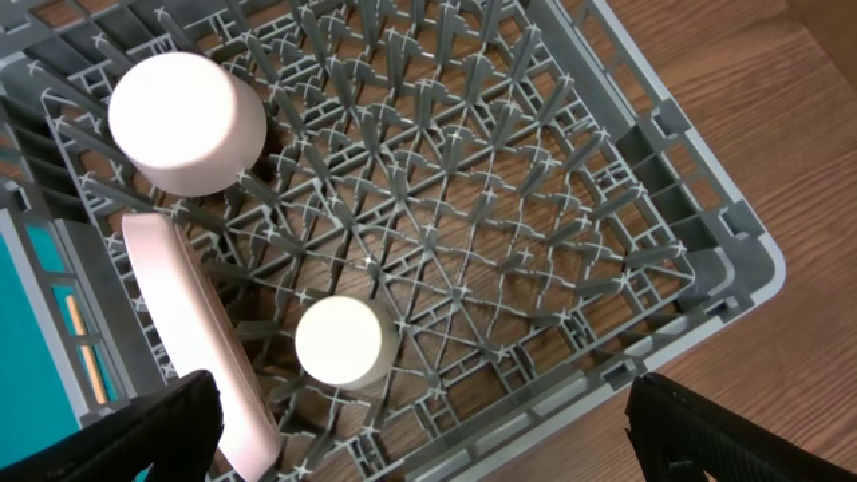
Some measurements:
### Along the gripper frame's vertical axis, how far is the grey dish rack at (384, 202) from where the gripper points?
down by 68 mm

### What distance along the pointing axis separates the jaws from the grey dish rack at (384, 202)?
around 315 mm

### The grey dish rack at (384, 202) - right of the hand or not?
no

